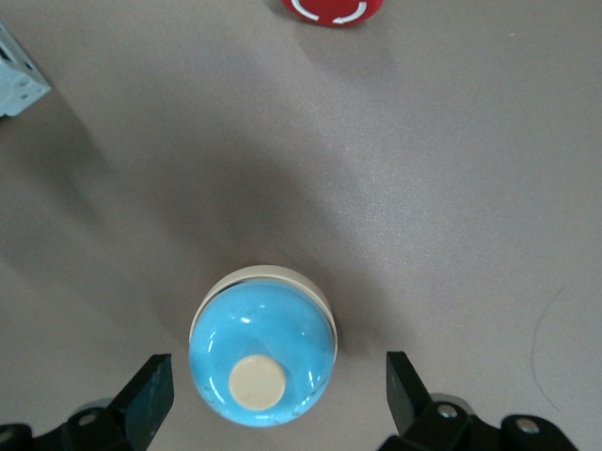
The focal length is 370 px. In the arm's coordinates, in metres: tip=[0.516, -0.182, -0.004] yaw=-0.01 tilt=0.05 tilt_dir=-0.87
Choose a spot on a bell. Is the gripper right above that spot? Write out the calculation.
Bell: at (262, 346)
Spot straight below the gripper: (279, 359)
Offset right in the image ≈ -0.004 m
Offset up in the image ≈ 0.023 m
Image right, in the arm's axes = (cos(yaw), sin(yaw)) = (cos(-0.01), sin(-0.01)) = (1.000, -0.010)
Image up, in the arm's axes = (-sin(yaw), cos(yaw)) = (0.010, 1.000)
Move = offset right · image right + offset up · image up = -0.004 · (1.000, -0.010) + 0.023 · (0.010, 1.000) = (-0.004, 0.023) m
New position = tip + move = (0.516, -0.182) + (-0.004, 0.023) = (0.512, -0.159) m
Length of the move = √((-0.004)² + 0.023²) = 0.023 m
Lined up (within 0.02 m)? 0.023 ≥ 0.02, so no
